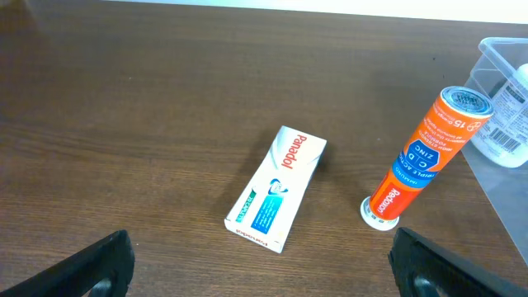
Ignoring sideways offset, the white-and-blue Panadol box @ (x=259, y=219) is ahead of the fingertips along the tool axis by 97 mm.
The arm's lateral step to align the jaws with the white bottle is 234 mm to the right.
In the pointing direction, the distance still to close between the jaws and the white bottle is 171 mm.
